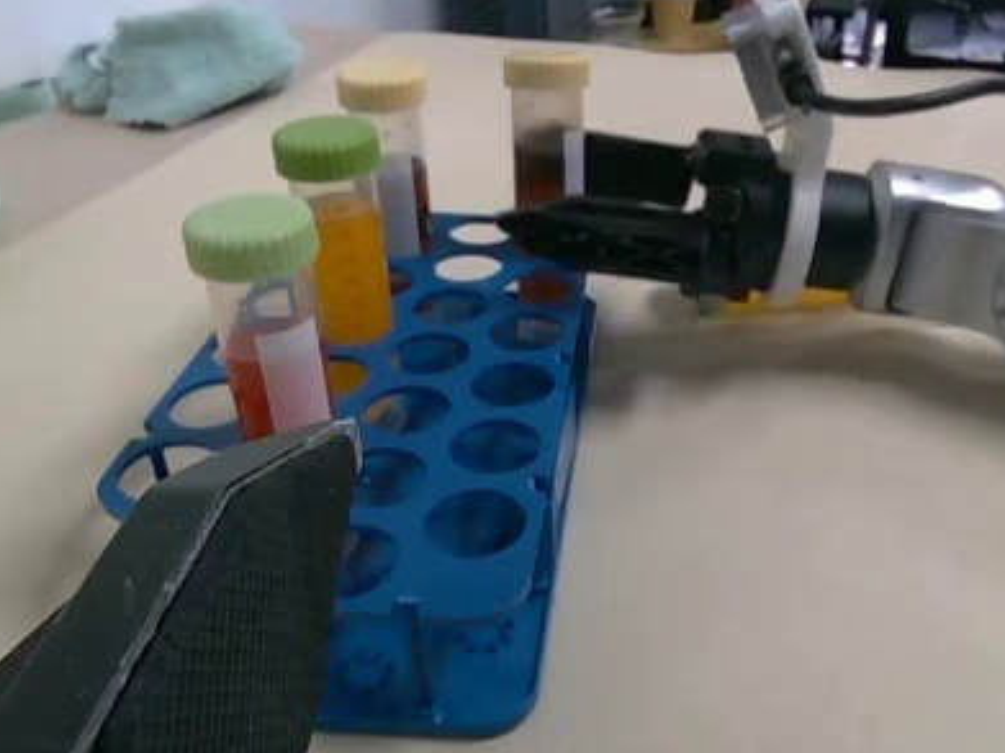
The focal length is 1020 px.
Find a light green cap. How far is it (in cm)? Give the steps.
Pixel: (242, 237)
Opposite edges: (183, 237), (317, 237)
Size in the image = 317 - 183 = 134 px
Actual size ≈ 3.4 cm
Distance from the camera = focal length × actual size / size in the image = 1020 × 3.4 / 134 = 25.9 cm
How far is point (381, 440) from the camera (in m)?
0.31
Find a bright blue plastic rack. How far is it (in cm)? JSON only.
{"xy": [466, 409], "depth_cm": 32.1}
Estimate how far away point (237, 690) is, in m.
0.07
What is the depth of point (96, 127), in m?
0.72
